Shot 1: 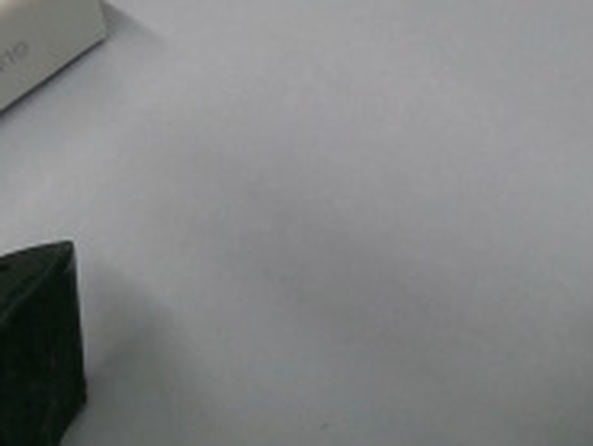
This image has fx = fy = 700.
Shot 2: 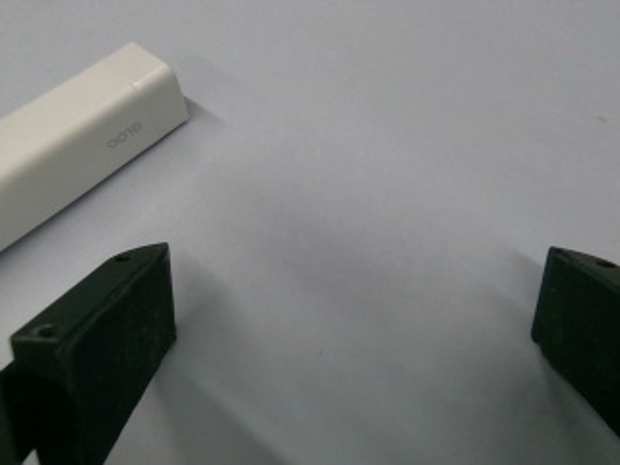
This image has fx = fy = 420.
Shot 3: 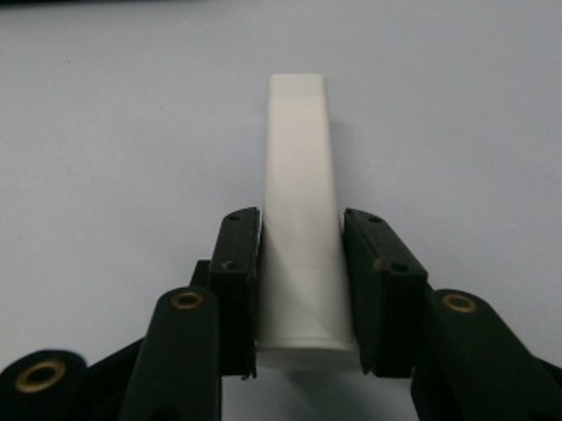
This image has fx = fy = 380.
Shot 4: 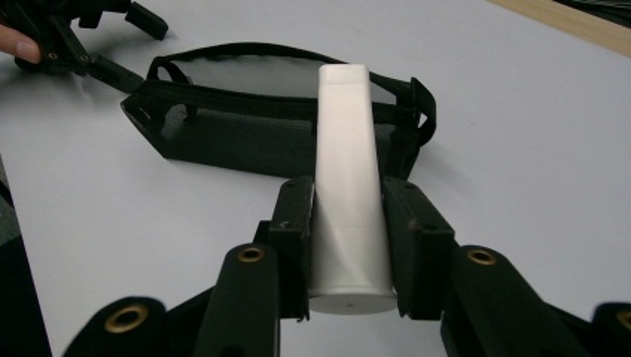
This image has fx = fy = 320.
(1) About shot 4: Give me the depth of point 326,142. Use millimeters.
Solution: Maybe 113 mm.
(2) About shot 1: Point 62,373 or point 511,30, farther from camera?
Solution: I'd go with point 511,30.
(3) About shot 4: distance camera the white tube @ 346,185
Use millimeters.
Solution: Looks like 98 mm.
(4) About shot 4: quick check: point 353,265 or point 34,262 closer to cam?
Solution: Point 353,265 is nearer the lens.
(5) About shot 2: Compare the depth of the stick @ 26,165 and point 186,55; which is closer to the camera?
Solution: The nearer one is the stick @ 26,165.
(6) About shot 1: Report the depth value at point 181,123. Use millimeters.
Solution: 121 mm from the camera.
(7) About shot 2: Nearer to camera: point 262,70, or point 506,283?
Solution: That's point 506,283.
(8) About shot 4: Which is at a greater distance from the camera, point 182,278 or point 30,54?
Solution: Point 30,54 is the farther one.
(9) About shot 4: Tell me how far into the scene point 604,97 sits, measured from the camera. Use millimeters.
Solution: About 281 mm.
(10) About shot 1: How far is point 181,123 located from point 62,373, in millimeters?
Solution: About 54 mm apart.
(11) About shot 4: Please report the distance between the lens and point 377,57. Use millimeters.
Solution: 334 mm, roughly.
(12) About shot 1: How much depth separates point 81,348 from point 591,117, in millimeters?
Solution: Point 591,117 sits 27 mm further back.
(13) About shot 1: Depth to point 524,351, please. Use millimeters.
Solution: 101 mm.
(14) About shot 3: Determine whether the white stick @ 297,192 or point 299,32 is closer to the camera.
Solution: The white stick @ 297,192 is closest.
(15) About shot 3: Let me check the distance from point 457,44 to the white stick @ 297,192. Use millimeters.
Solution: My estimate is 113 mm.
